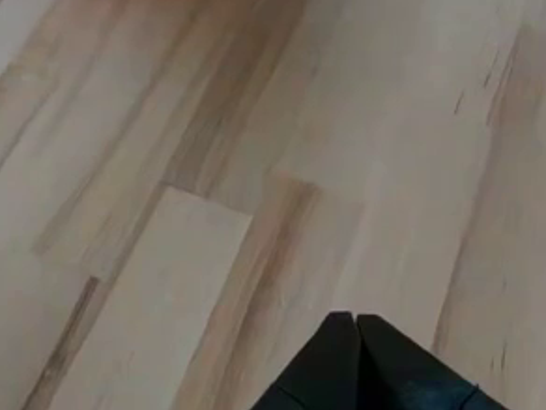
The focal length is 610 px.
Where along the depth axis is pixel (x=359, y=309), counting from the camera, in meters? about 0.260 meters
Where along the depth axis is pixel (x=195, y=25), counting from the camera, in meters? about 0.318 meters
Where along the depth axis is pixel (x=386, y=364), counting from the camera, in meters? about 0.083 meters
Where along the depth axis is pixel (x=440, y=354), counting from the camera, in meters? about 0.253 meters
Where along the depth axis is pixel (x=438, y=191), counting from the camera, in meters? about 0.285 meters
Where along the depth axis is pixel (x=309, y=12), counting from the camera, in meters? about 0.325 meters
